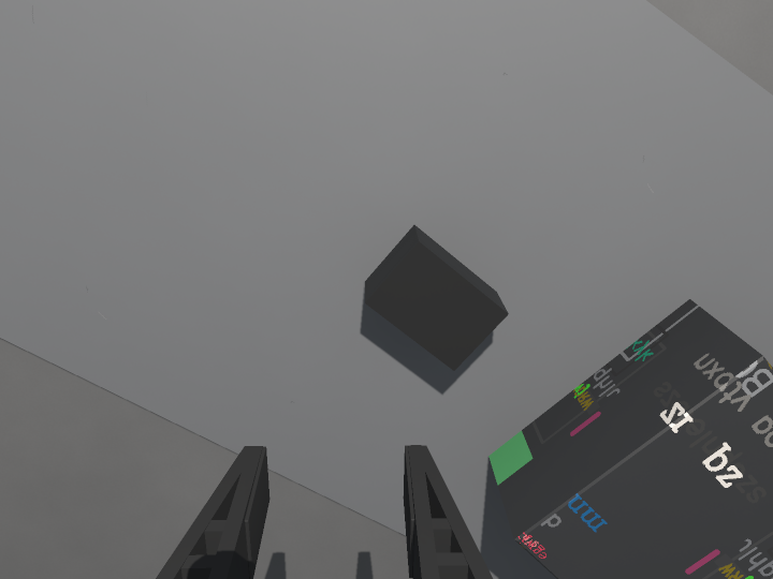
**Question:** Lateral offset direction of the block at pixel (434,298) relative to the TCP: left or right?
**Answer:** right

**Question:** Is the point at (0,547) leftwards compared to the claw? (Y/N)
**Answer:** Y

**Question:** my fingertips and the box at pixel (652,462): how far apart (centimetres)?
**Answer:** 14.4 cm

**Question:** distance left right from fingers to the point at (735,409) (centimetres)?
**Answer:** right by 13.4 cm

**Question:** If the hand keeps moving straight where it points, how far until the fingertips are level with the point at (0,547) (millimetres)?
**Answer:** 131 mm

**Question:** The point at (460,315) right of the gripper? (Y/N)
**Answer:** Y

